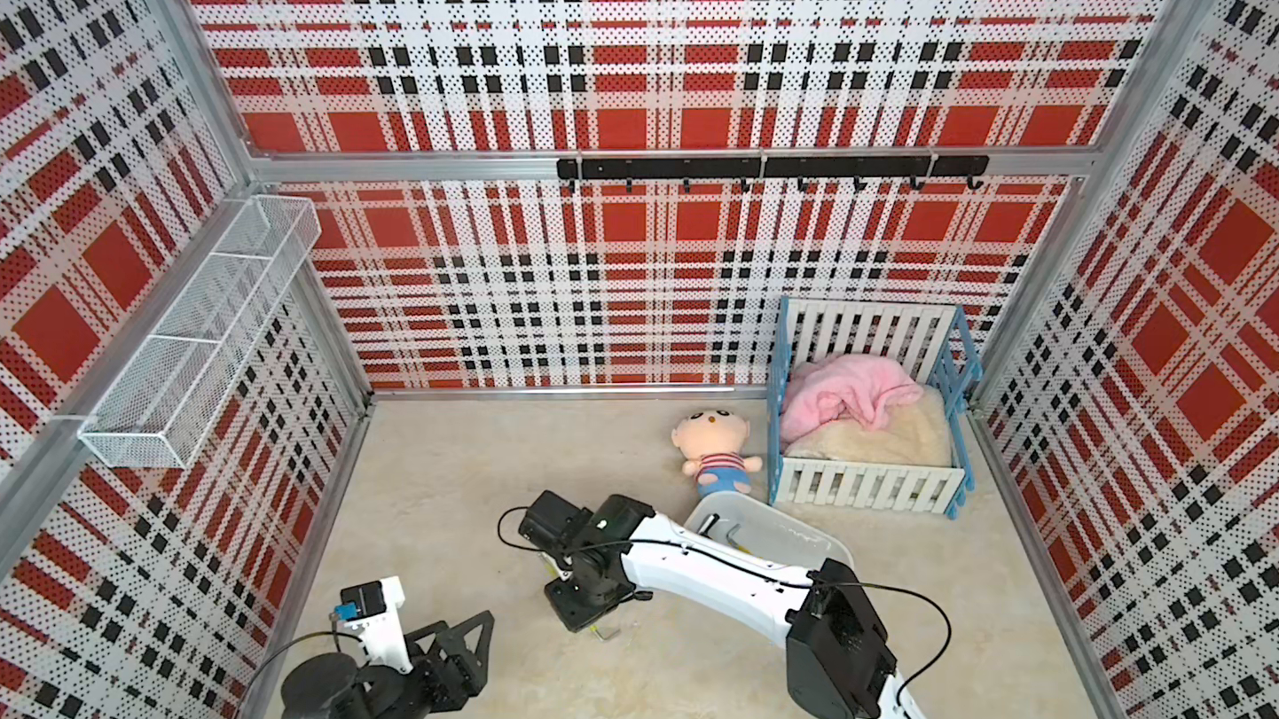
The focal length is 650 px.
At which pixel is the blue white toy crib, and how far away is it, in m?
(868, 402), 1.015 m
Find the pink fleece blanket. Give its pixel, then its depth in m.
(822, 386), 1.019 m
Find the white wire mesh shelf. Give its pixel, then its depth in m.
(156, 413), 0.695 m
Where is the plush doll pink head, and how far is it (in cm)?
(710, 441), 106.8 cm
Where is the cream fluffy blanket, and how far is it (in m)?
(919, 434), 1.059 m
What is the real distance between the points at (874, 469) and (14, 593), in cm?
102.1
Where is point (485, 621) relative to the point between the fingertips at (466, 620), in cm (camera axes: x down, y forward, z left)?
-0.6, -2.8, -2.8
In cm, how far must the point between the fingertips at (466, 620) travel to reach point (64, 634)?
38.1
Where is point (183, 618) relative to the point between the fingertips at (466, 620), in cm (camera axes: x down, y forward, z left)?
2.2, 9.3, 37.3
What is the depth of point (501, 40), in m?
0.81
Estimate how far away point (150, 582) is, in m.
0.75
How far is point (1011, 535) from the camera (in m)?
1.04
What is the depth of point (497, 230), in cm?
102.0
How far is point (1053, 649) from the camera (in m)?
0.92
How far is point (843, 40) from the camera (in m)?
0.81
